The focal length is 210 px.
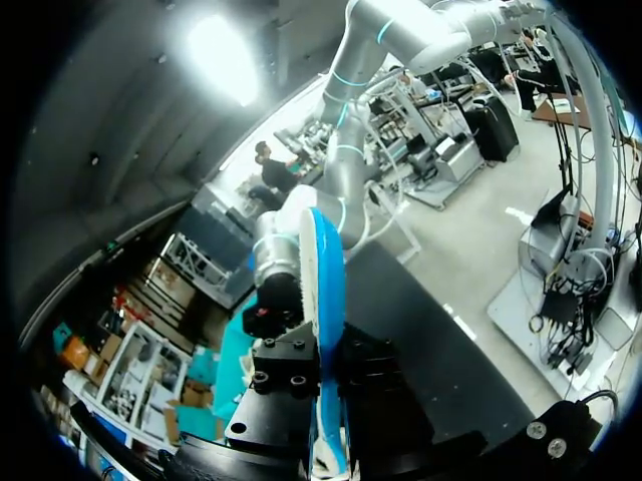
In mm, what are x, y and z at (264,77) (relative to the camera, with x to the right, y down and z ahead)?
(-1228, -3316, 3056)

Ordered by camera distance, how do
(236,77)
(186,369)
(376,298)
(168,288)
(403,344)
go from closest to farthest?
(403,344)
(376,298)
(186,369)
(236,77)
(168,288)

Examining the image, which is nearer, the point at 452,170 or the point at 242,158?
the point at 452,170

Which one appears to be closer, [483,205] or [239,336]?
[239,336]

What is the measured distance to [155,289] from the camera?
9.886 feet

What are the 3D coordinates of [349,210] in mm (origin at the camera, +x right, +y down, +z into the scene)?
(45, -69, 411)

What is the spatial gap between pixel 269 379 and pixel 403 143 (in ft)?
10.62

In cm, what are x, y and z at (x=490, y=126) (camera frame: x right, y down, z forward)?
(137.8, -101.0, 117.2)

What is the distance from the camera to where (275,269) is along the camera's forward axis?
359 millimetres

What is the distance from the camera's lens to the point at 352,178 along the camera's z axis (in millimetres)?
442

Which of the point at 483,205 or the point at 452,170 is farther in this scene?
the point at 452,170

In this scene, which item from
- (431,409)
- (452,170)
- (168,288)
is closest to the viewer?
(431,409)

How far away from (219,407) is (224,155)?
4.95 meters

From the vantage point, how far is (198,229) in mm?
1688

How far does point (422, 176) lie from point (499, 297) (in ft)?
5.16

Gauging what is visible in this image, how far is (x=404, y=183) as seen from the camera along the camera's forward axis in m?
2.26

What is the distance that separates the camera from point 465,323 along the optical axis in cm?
90.7

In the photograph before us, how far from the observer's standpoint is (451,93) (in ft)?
4.30

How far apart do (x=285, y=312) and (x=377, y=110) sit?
3549 mm

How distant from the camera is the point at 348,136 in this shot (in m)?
0.47

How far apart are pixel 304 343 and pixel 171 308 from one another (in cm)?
425.2

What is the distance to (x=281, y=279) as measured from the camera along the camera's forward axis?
341 millimetres

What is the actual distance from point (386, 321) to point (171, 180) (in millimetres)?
4999
